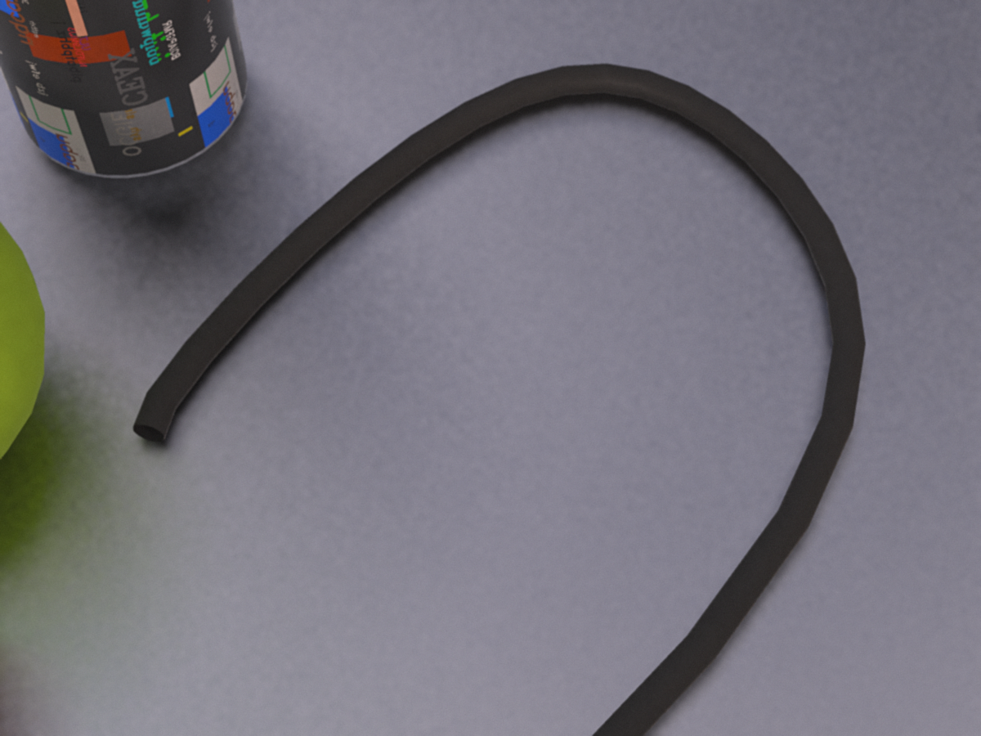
> Where along the depth axis is the spot at pixel (899, 252), counting from the camera?
Relative to the camera, the spot at pixel (899, 252) sits at a depth of 36.1 centimeters.
> The spot at pixel (381, 608) is how far from the spot at pixel (55, 374)?
distance from the spot at pixel (55, 374) to the spot at pixel (381, 608) is roughly 8.8 centimeters
> Does the spot at pixel (0, 82) lie farther from the camera than the spot at pixel (744, 603)? Answer yes or no.
Yes.
> The spot at pixel (0, 82) and the spot at pixel (87, 71): distance?
Going straight from the spot at pixel (0, 82) to the spot at pixel (87, 71) covers 6.1 centimeters.
> Checking: how far is the spot at pixel (87, 71) from my camera right now?
In this image, the depth of the spot at pixel (87, 71) is roughly 33.9 centimeters.
> The spot at pixel (55, 374) is how far from the camera?
Along the camera's viewing axis, the spot at pixel (55, 374) is 34.7 centimeters out.
